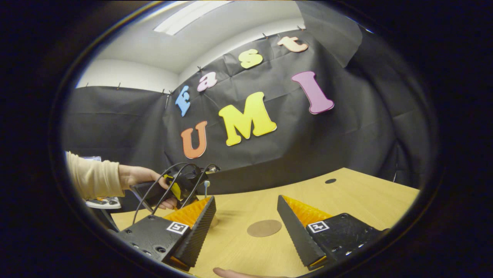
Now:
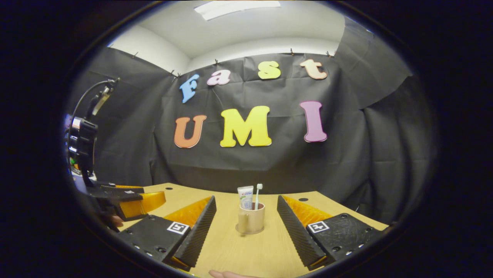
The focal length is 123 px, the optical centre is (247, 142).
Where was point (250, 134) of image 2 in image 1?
[252, 124]
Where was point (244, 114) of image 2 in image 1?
[240, 107]
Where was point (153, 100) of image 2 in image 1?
[155, 121]
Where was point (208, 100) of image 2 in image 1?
[204, 105]
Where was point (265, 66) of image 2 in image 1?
[245, 56]
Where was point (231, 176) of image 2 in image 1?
[246, 173]
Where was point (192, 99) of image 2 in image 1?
[189, 109]
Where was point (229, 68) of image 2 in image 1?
[213, 70]
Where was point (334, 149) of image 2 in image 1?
[346, 115]
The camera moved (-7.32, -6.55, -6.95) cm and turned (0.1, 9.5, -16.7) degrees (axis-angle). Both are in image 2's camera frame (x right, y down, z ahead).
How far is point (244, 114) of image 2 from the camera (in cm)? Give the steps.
Same point in image 1: (240, 107)
Lens distortion: too large to triangulate
Estimated depth ≈ 87.5 cm
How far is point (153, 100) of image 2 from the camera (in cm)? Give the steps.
Same point in image 1: (155, 121)
Lens distortion: too large to triangulate
Estimated depth ≈ 102.7 cm
